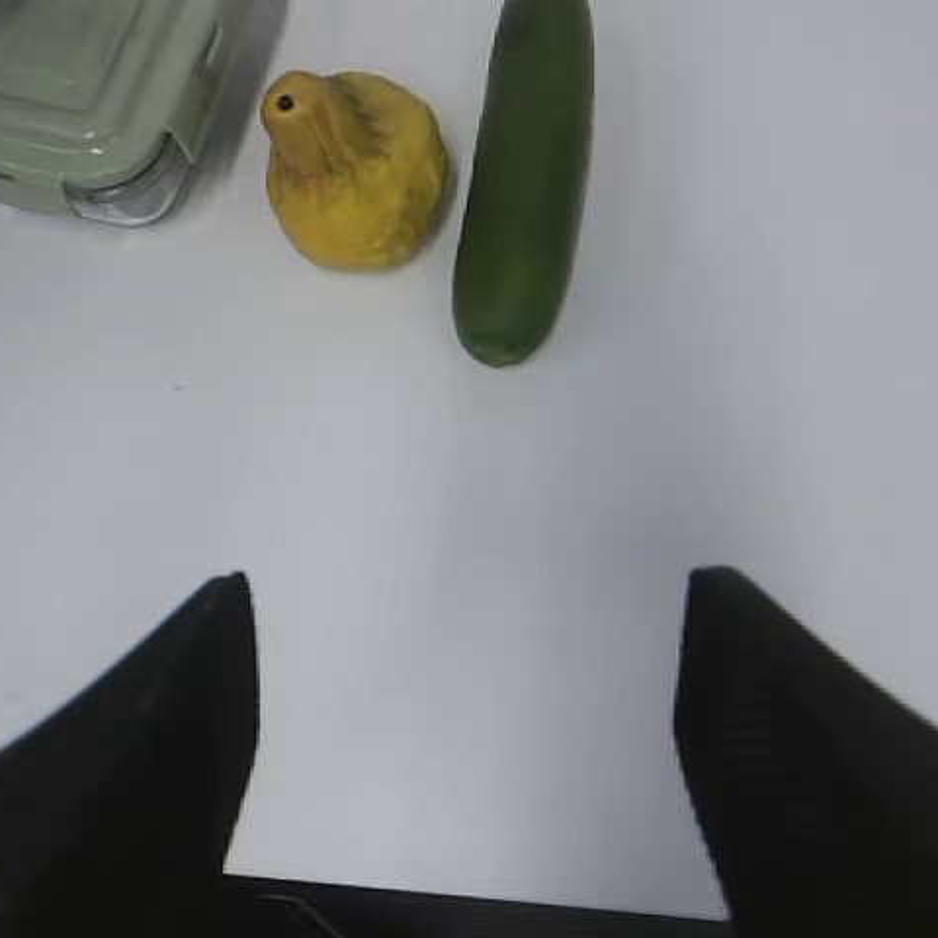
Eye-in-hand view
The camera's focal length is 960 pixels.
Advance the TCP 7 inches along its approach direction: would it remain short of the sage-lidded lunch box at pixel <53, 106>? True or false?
True
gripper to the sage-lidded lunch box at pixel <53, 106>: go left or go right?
Left
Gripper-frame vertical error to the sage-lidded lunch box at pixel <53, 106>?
Up: 0.037 metres
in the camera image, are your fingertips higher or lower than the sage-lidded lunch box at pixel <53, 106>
Lower
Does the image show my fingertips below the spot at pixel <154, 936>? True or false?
False
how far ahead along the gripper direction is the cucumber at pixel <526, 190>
0.253 metres
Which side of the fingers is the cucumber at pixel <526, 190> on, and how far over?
Right: 0.026 metres
